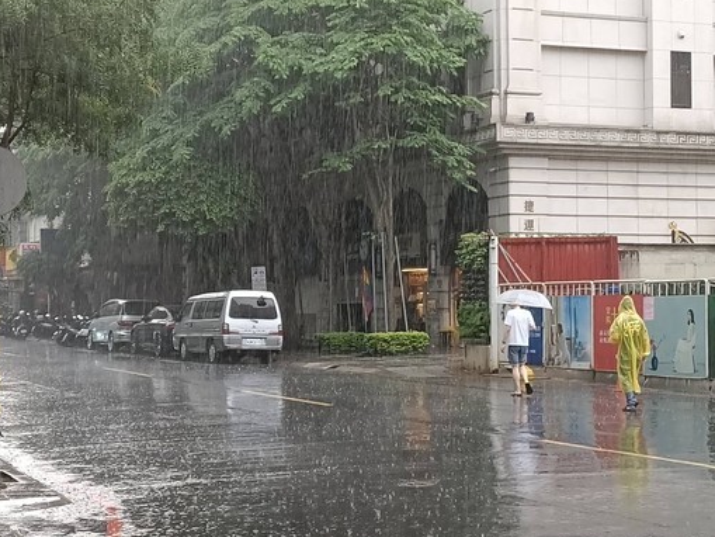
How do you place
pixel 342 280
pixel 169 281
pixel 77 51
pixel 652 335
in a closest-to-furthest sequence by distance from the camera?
1. pixel 77 51
2. pixel 652 335
3. pixel 342 280
4. pixel 169 281

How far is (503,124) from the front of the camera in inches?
1297

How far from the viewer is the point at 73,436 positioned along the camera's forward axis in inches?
592

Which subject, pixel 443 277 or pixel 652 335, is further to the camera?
pixel 443 277

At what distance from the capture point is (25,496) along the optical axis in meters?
10.4

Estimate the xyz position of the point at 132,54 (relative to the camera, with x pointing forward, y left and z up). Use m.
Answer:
(11.76, 2.28, 2.17)

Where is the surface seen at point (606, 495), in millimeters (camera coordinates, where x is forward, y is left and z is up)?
(9638, -2073, -1892)

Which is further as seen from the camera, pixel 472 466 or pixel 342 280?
pixel 342 280

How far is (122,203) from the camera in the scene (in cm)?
3609

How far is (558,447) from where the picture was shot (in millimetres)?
12886

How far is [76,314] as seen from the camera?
54.4m

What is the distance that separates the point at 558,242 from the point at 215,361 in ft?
33.1

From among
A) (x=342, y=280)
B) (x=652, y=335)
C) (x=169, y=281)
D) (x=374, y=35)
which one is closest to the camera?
(x=652, y=335)

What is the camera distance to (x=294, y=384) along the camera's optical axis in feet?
76.4

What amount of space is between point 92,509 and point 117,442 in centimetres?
463

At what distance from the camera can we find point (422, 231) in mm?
38347

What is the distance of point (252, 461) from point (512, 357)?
27.9 ft

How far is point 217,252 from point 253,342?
1065 centimetres

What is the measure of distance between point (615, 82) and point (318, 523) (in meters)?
28.5

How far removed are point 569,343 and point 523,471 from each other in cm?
1361

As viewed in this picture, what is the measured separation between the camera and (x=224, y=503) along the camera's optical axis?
9.76 meters

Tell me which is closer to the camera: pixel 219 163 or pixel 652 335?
pixel 652 335

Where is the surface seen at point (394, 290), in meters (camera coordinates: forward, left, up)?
(37.80, -1.19, -0.71)
